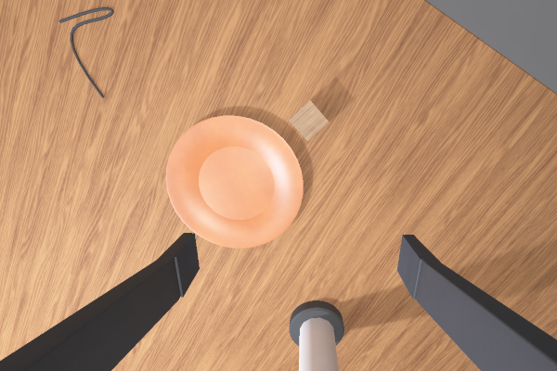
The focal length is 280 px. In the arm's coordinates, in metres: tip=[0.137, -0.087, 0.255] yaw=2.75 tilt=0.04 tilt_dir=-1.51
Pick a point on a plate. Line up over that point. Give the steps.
Plate: at (234, 182)
Where the gripper would land: (301, 157)
Error right in the image ≈ -0.094 m
Error up in the image ≈ -0.034 m
Image right, in the arm's axes = (cos(yaw), sin(yaw)) = (cos(2.75), sin(2.75)) = (-0.924, 0.382)
Image up, in the arm's axes = (-sin(yaw), cos(yaw)) = (-0.382, -0.924)
Move = error right × image right + error up × image up = -0.094 × (-0.924, 0.382) + (-0.034) × (-0.382, -0.924) = (0.100, -0.004) m
Goal = tip + move = (0.137, -0.087) + (0.100, -0.004) = (0.237, -0.091) m
Distance to move = √(0.100² + (-0.004)²) = 0.100 m
Lined up before the move (within 0.02 m)? 0.100 ≥ 0.02, so no
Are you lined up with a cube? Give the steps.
Cube: at (308, 121)
Where the gripper would land: (301, 157)
Error right in the image ≈ 0.008 m
Error up in the image ≈ 0.051 m
Image right, in the arm's axes = (cos(yaw), sin(yaw)) = (cos(2.75), sin(2.75)) = (-0.924, 0.382)
Image up, in the arm's axes = (-sin(yaw), cos(yaw)) = (-0.382, -0.924)
Move = error right × image right + error up × image up = 0.008 × (-0.924, 0.382) + 0.051 × (-0.382, -0.924) = (-0.027, -0.044) m
Goal = tip + move = (0.137, -0.087) + (-0.027, -0.044) = (0.110, -0.131) m
Distance to move = √((-0.027)² + (-0.044)²) = 0.052 m
Lined up (within 0.02 m)? 0.052 ≥ 0.02, so no
